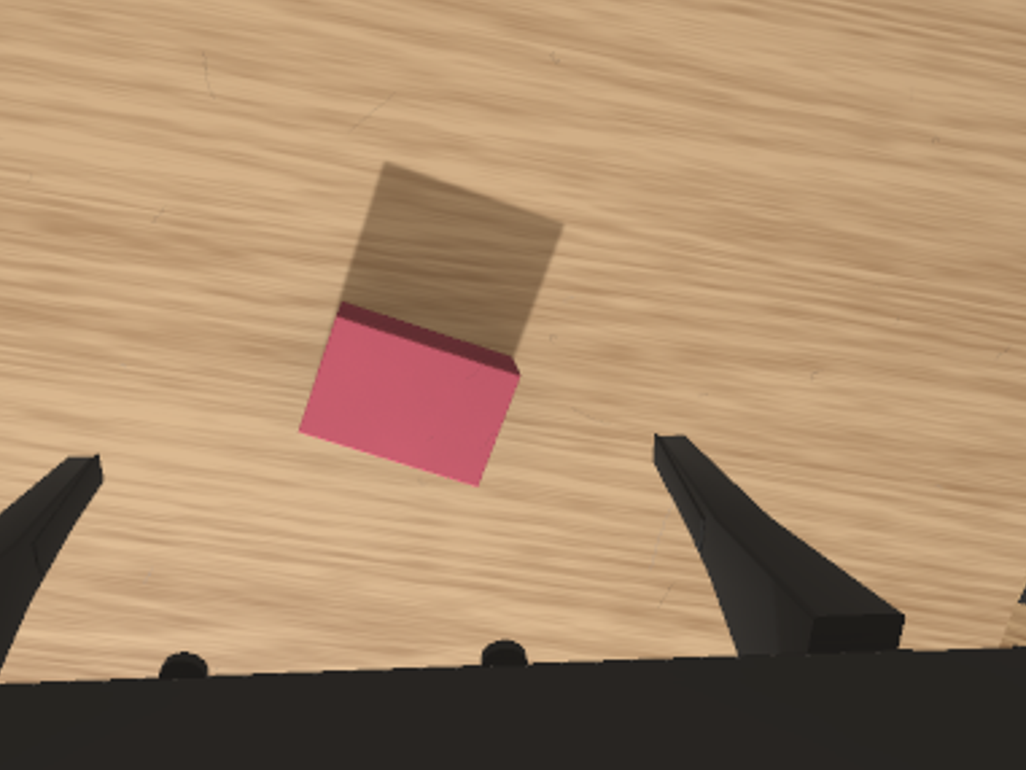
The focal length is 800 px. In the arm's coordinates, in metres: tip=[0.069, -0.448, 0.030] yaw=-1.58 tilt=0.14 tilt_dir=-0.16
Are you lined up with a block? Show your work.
Block: pixel (410, 394)
Spot straight below the gripper: (386, 357)
Offset right in the picture ≈ 0.006 m
Offset up in the picture ≈ -0.011 m
Picture right, in the arm's axes = (cos(yaw), sin(yaw)) = (cos(-1.58), sin(-1.58)) = (-0.009, -1.000)
Picture up, in the arm's axes = (-sin(yaw), cos(yaw)) = (1.000, -0.009)
Move = offset right × picture right + offset up × picture up = 0.006 × (-0.009, -1.000) + (-0.011) × (1.000, -0.009) = (-0.011, -0.006) m
New position = tip + move = (0.069, -0.448) + (-0.011, -0.006) = (0.058, -0.454) m
Length of the move = √((-0.011)² + (-0.006)²) = 0.013 m
Lined up (within 0.02 m)? 0.013 < 0.02, so yes
